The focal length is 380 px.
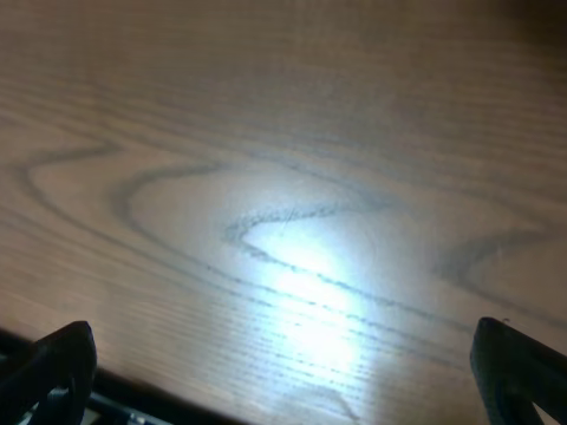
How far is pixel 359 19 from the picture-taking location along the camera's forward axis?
211 mm

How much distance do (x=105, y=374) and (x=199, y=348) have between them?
0.11 metres

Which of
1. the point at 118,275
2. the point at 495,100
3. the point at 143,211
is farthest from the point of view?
the point at 118,275

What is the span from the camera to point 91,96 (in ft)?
0.90

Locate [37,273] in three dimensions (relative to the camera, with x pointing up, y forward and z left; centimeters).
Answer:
(-5.4, 33.3, 21.7)

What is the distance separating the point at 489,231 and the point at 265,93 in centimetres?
15.5

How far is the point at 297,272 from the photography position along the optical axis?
0.26m

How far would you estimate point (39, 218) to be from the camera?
1.041 feet

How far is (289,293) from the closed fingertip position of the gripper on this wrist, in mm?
170

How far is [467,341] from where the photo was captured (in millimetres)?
235

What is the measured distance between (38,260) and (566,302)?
0.39 m

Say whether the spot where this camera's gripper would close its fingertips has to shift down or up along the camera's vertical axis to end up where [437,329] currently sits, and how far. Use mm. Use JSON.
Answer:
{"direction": "down", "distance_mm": 39}

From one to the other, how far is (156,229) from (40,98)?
135 millimetres

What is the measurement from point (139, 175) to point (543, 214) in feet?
0.84

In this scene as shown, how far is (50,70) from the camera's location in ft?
0.92

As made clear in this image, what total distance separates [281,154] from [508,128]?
127 mm

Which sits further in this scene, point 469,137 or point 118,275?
point 118,275

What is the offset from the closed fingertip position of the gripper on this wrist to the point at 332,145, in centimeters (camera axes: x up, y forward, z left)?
(7.5, 13.7, -3.1)

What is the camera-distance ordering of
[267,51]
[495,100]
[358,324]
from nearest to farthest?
[495,100]
[267,51]
[358,324]

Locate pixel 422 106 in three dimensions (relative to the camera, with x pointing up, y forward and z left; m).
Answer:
(0.059, 0.212, -0.077)

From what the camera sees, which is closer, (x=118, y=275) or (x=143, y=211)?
(x=143, y=211)

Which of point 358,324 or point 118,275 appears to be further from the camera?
point 118,275

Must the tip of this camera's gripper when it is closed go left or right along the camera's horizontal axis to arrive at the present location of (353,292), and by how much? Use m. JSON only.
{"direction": "right", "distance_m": 0.047}

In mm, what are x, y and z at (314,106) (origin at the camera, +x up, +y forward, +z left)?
(63, 230, -19)

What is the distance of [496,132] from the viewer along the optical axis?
0.20 metres

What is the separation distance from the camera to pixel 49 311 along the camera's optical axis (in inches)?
13.36

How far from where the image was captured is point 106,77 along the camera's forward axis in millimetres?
267
